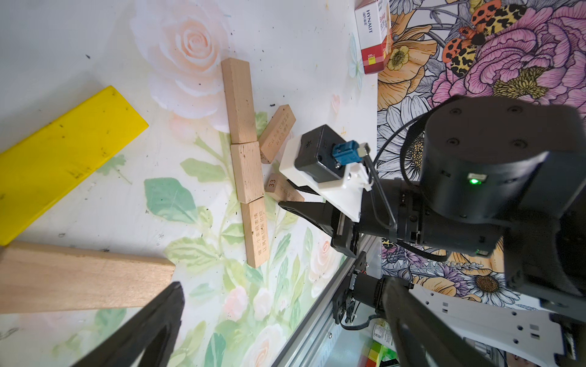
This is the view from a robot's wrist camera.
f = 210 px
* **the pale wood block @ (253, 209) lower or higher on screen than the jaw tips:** Higher
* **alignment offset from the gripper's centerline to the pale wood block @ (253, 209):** Left by 3.7 cm, down by 4.4 cm
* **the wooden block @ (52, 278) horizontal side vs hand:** Left
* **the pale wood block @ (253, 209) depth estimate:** 22.8 cm
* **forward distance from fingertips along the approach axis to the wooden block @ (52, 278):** 1.5 cm
